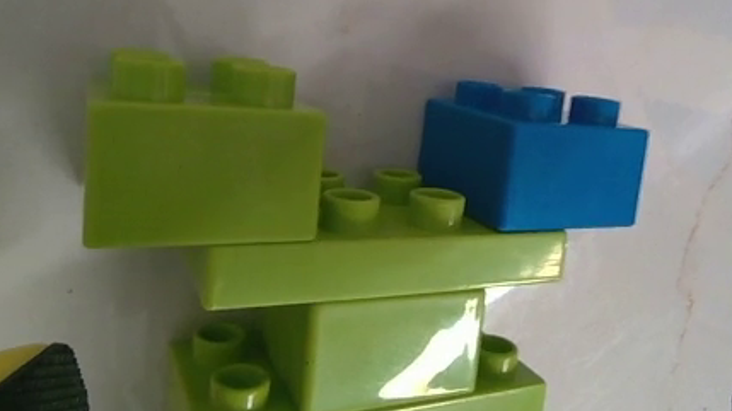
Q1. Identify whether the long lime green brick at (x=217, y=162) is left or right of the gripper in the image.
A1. left

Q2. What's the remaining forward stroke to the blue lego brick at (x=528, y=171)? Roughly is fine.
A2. approximately 3 cm

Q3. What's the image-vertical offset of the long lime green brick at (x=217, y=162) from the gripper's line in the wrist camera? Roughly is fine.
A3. up: 3 cm

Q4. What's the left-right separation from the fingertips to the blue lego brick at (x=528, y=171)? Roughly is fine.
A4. right: 2 cm

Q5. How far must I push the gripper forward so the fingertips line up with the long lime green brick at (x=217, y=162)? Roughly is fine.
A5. approximately 1 cm

